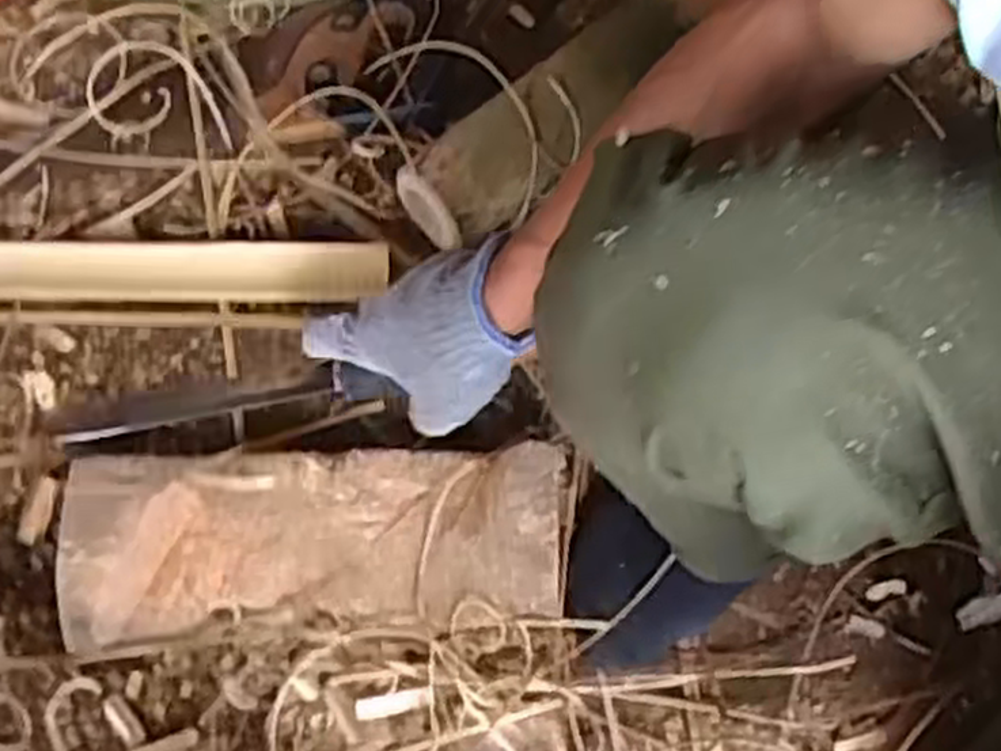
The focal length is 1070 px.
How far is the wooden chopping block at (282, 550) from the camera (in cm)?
65.3
